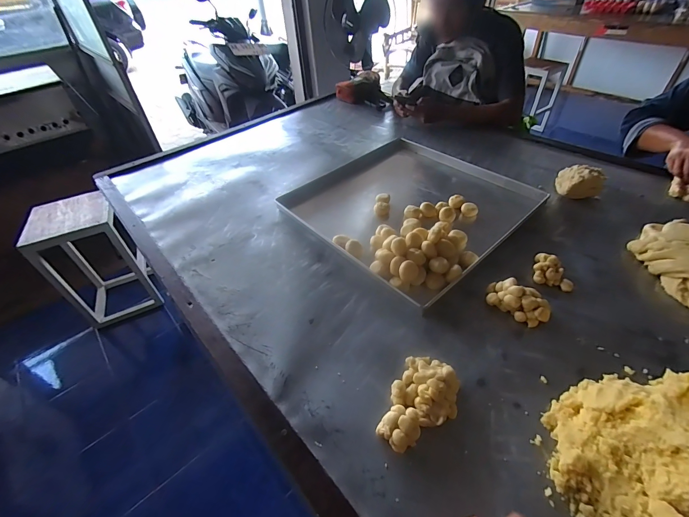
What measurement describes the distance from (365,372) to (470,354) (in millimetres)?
181

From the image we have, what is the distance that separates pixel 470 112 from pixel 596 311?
0.906m

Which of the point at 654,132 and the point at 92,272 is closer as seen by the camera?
the point at 654,132

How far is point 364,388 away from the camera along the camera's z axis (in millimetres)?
516

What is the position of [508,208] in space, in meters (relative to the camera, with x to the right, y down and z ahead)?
(0.414, -0.126, 0.815)

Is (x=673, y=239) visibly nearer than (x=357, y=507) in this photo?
No

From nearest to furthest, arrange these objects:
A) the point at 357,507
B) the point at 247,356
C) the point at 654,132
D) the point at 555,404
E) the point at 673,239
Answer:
1. the point at 357,507
2. the point at 555,404
3. the point at 247,356
4. the point at 673,239
5. the point at 654,132

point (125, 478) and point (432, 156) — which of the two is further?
point (125, 478)

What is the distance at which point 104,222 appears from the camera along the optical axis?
121.6 centimetres

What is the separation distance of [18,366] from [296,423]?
1.655 metres

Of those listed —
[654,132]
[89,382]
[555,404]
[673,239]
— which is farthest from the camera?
[89,382]

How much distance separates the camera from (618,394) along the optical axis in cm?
42.8

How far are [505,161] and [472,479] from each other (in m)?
0.901

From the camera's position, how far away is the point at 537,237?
0.743 m

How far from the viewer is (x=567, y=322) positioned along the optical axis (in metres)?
0.579

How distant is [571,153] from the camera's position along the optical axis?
3.297ft

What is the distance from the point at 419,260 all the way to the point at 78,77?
2.573m

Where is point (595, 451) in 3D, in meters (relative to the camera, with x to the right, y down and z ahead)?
(0.312, 0.240, 0.402)

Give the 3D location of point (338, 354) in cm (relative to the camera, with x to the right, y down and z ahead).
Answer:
(-1.0, 16.8, 56.5)

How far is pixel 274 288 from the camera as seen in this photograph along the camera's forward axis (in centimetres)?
67.7

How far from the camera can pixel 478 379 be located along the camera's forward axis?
0.517m

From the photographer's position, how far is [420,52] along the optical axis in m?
1.312

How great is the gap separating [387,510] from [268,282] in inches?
17.56
